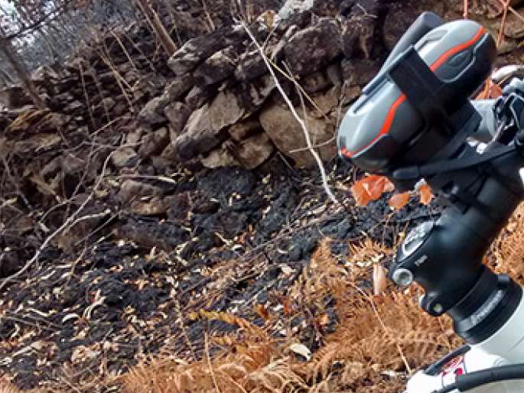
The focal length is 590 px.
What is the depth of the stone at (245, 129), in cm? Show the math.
Endpoints: (229, 136), (259, 122)
True span: about 30.4 cm
Apparent span = sqrt((259 - 229)^2 + (136 - 122)^2) = 33 px
Depth = focal length * true span / apparent span = 590 * 30.4 / 33 = 543.5 cm
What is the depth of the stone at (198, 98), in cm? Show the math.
Endpoints: (187, 107), (208, 89)
True span: about 26.4 cm
Apparent span = sqrt((208 - 187)^2 + (107 - 89)^2) = 28 px
Depth = focal length * true span / apparent span = 590 * 26.4 / 28 = 556.3 cm
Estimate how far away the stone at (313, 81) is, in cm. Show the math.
Endpoints: (302, 87), (329, 77)
True span: about 24.2 cm
Apparent span = sqrt((329 - 302)^2 + (87 - 77)^2) = 29 px
Depth = focal length * true span / apparent span = 590 * 24.2 / 29 = 492.3 cm
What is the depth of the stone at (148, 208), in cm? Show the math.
Endpoints: (130, 207), (167, 207)
True span: about 35.3 cm
Apparent span = 167 - 130 = 37 px
Depth = focal length * true span / apparent span = 590 * 35.3 / 37 = 562.9 cm
